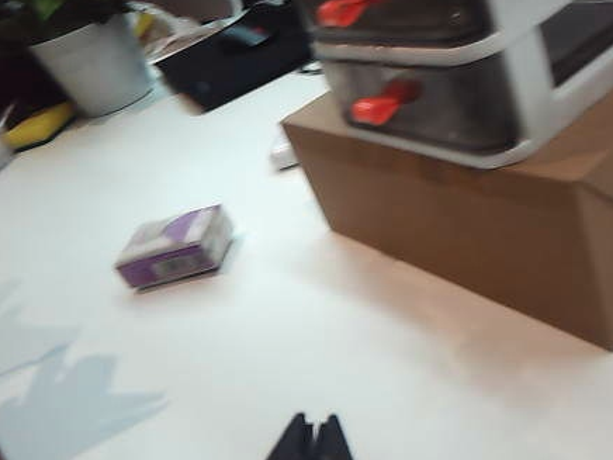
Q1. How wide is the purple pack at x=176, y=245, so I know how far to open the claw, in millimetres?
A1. 52

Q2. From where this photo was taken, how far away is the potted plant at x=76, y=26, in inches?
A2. 36.8

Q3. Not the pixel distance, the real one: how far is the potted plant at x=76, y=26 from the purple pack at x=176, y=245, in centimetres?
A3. 62.1

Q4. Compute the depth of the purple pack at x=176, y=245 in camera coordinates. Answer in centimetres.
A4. 46.4

